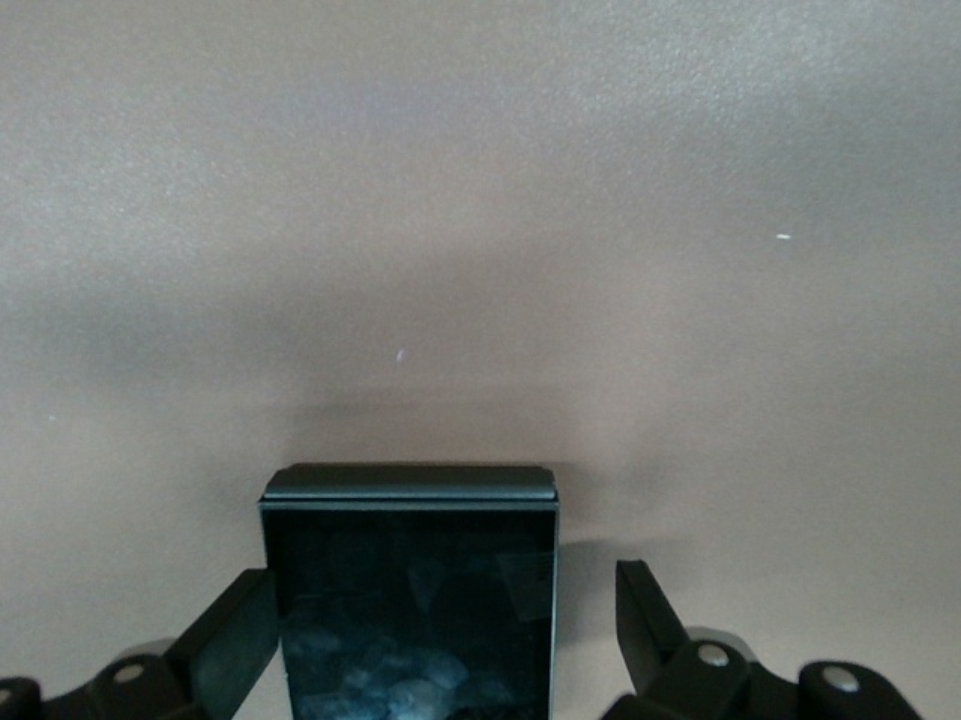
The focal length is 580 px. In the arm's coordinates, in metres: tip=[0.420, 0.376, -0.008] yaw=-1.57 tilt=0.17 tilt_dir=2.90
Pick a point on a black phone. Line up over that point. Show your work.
Black phone: pixel (413, 585)
Where the gripper would land: (445, 573)
Error right in the image ≈ -0.005 m
Error up in the image ≈ 0.012 m (as if seen from straight overhead; perspective puts the point's pixel below the landing spot)
Image right, in the arm's axes = (cos(yaw), sin(yaw)) = (cos(-1.57), sin(-1.57)) = (0.001, -1.000)
Image up, in the arm's axes = (-sin(yaw), cos(yaw)) = (1.000, 0.001)
Move = error right * image right + error up * image up = -0.005 * (0.001, -1.000) + 0.012 * (1.000, 0.001) = (0.012, 0.005) m
New position = tip + move = (0.420, 0.376) + (0.012, 0.005) = (0.432, 0.381) m
Distance to move = sqrt(0.012^2 + 0.005^2) = 0.013 m
Lined up before moving (within 0.02 m)? 0.013 < 0.02, so yes
